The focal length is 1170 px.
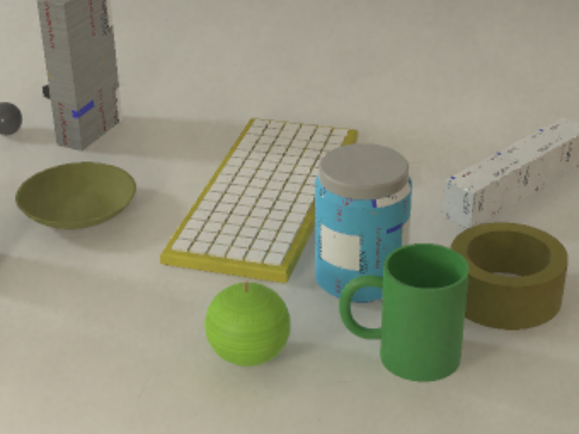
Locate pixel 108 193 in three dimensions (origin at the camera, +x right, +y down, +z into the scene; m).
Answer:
(-0.196, -0.026, 1.258)

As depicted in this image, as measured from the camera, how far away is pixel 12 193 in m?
1.273

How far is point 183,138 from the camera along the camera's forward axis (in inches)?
54.09

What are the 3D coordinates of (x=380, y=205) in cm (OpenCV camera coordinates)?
(8.0, -1.0, 103.4)

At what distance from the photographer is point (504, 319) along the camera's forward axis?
105.0 centimetres

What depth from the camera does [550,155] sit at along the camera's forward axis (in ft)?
4.102

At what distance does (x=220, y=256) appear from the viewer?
1.135 meters

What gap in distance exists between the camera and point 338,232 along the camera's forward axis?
1.053 meters

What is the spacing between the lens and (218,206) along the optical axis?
1210 millimetres

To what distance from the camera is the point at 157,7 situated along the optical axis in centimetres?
171.9

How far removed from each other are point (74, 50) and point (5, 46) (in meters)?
0.357

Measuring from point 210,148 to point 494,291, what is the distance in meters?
0.440
